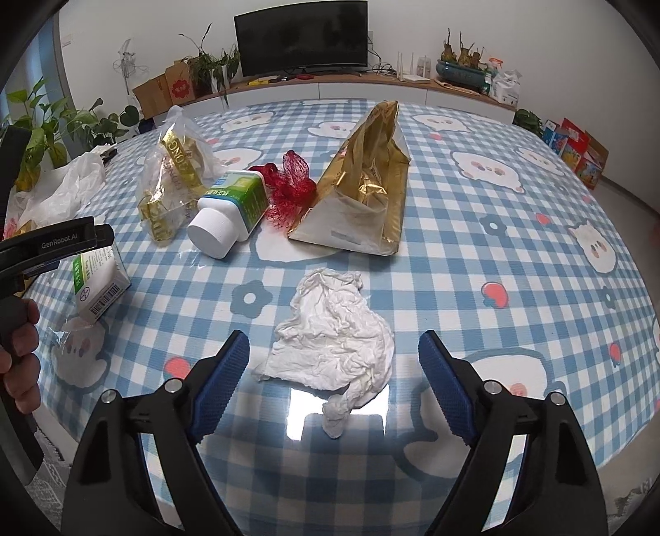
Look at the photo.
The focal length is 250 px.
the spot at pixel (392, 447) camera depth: 11 cm
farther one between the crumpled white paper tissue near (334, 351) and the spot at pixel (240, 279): the spot at pixel (240, 279)
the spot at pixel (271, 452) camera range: 11 cm
